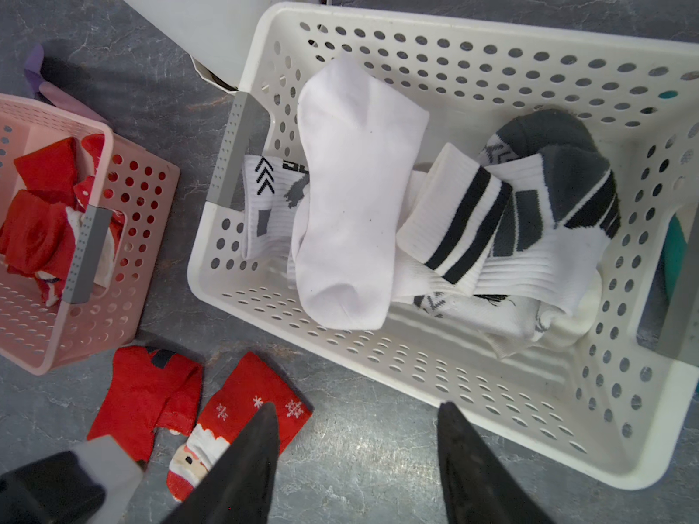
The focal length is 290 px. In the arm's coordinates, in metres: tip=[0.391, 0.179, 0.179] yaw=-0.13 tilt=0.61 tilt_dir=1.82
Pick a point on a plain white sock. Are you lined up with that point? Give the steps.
Plain white sock: at (363, 126)
Where the gripper would land if lowered vertically: (399, 346)
Error right in the image ≈ -0.020 m
Error up in the image ≈ 0.143 m
Image right, in the arm's axes = (cos(yaw), sin(yaw)) = (cos(-0.13), sin(-0.13)) = (0.992, -0.130)
Image up, in the arm's axes = (-sin(yaw), cos(yaw)) = (0.130, 0.992)
Move = error right · image right + error up · image up = -0.020 · (0.992, -0.130) + 0.143 · (0.130, 0.992) = (-0.001, 0.144) m
Target = tip + move = (0.391, 0.179) + (-0.001, 0.144) = (0.390, 0.323) m
Distance to move = √((-0.001)² + 0.144²) = 0.144 m
Lined up (within 0.02 m)? 0.144 ≥ 0.02, so no
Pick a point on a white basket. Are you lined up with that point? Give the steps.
White basket: at (672, 104)
Where the gripper would land if lowered vertically: (399, 346)
Error right in the image ≈ 0.164 m
Error up in the image ≈ 0.142 m
Image right, in the arm's axes = (cos(yaw), sin(yaw)) = (cos(-0.13), sin(-0.13)) = (0.992, -0.130)
Image up, in the arm's axes = (-sin(yaw), cos(yaw)) = (0.130, 0.992)
Move = error right · image right + error up · image up = 0.164 · (0.992, -0.130) + 0.142 · (0.130, 0.992) = (0.181, 0.120) m
Target = tip + move = (0.391, 0.179) + (0.181, 0.120) = (0.572, 0.299) m
Distance to move = √(0.181² + 0.120²) = 0.217 m
Lined up (within 0.02 m)? 0.217 ≥ 0.02, so no
